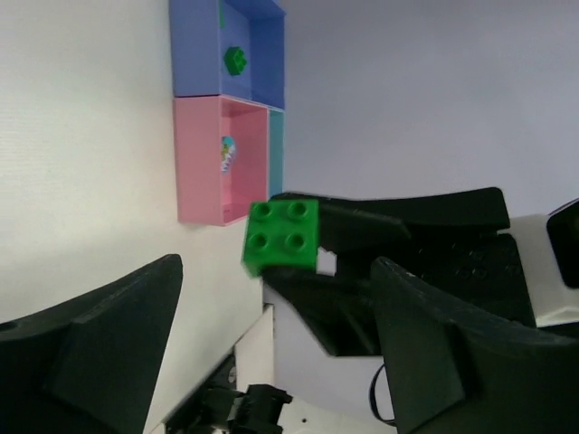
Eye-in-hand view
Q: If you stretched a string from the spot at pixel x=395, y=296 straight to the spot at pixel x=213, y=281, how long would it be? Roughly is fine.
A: 50 centimeters
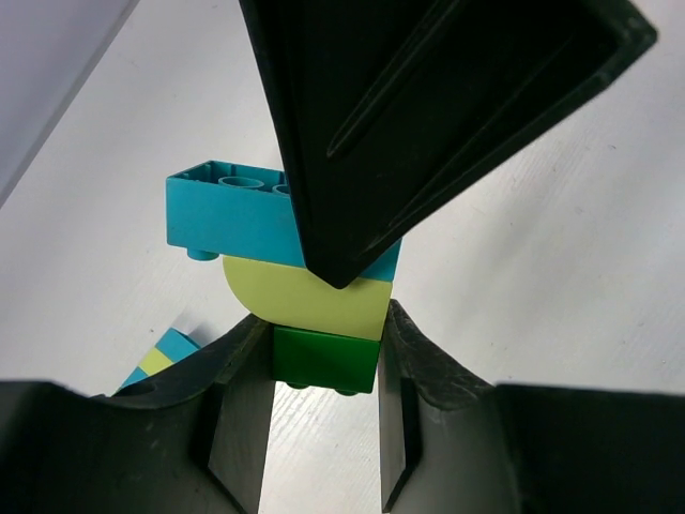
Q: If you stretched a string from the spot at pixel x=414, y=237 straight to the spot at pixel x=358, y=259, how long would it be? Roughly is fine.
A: 23 centimeters
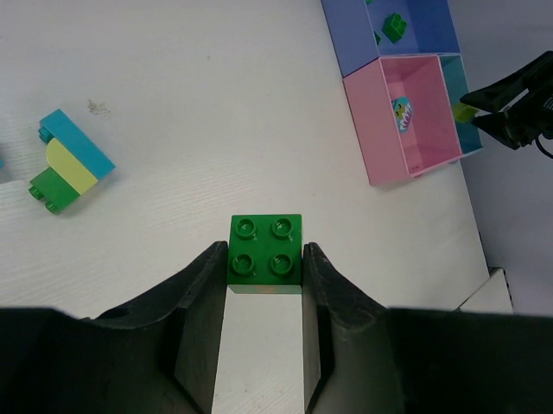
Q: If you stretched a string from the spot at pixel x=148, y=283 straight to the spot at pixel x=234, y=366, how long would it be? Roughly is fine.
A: 13 centimeters
